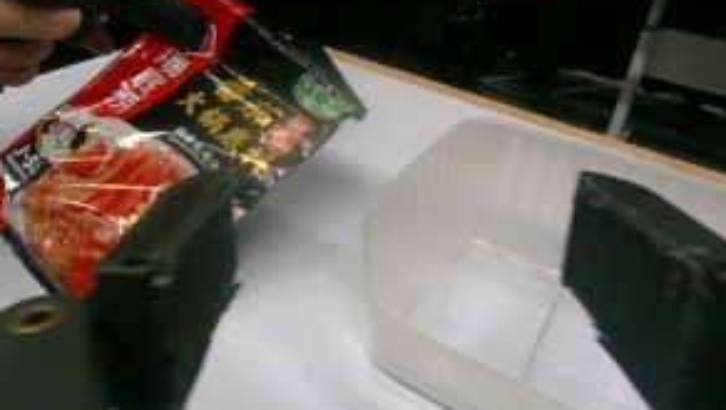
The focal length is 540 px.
<question>How far does pixel 468,195 lie from the point of view of this shot? Use a full sentence.</question>
<answer>The depth of pixel 468,195 is 0.35 m.</answer>
<question>What's the depth of pixel 220,237 in this frame? Use a full sentence.</question>
<answer>The z-distance from the camera to pixel 220,237 is 0.09 m.</answer>
<question>Pixel 642,88 from pixel 468,195, distance? Use a full sentence.</question>
<answer>A straight line from pixel 642,88 to pixel 468,195 would be 2.07 m long.</answer>
<question>What depth does the camera see pixel 515,21 at? Use a full sentence.</question>
<answer>Relative to the camera, pixel 515,21 sits at a depth of 2.22 m.</answer>
<question>Please compare pixel 689,31 and pixel 55,160 and say which is nearer to the camera. Use a full sentence.</question>
<answer>Of pixel 55,160 and pixel 689,31, the one nearer the lens is pixel 55,160.</answer>
<question>So how far away from us is pixel 652,50 in this picture? Use a full sentence.</question>
<answer>The distance between the lens and pixel 652,50 is 1.61 m.</answer>
<question>Pixel 642,88 — depth? Use a full sentence.</question>
<answer>From the viewpoint of this photo, pixel 642,88 is 2.10 m away.</answer>
